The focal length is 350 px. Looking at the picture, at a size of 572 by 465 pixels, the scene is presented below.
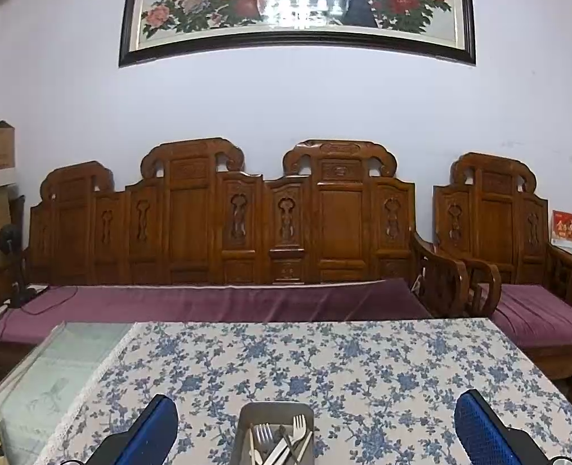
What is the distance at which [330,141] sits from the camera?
1.573 meters

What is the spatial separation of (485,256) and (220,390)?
145.3cm

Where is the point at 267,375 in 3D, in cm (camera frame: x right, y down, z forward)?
(-4.4, 30.0, 69.1)

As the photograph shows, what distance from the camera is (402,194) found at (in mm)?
1559

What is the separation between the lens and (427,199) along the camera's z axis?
1.599 metres

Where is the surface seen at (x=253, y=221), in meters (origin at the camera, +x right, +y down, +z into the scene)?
(-0.148, -0.051, 1.588)

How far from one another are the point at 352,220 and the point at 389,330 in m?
0.767

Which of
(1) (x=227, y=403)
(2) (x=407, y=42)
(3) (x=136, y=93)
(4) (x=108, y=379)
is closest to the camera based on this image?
(1) (x=227, y=403)

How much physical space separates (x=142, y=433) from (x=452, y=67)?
187.6 centimetres

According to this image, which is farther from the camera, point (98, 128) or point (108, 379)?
point (98, 128)

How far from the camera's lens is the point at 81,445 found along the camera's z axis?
1.494ft

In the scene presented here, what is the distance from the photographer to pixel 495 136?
1514mm

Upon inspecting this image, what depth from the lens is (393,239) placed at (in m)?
1.550

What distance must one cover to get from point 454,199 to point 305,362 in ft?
3.982

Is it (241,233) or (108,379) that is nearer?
(108,379)

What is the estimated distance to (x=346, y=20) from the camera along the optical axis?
1461 mm

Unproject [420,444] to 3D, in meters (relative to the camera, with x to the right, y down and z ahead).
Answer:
(0.222, 0.346, 0.464)

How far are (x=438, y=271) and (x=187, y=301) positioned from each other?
0.993 metres

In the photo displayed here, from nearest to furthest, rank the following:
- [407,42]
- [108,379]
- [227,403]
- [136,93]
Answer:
[227,403], [108,379], [407,42], [136,93]

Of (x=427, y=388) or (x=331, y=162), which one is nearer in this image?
(x=427, y=388)

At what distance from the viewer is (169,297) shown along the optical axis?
4.599 ft

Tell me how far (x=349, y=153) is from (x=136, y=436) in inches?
62.24

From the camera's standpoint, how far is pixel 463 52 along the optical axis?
144.4cm
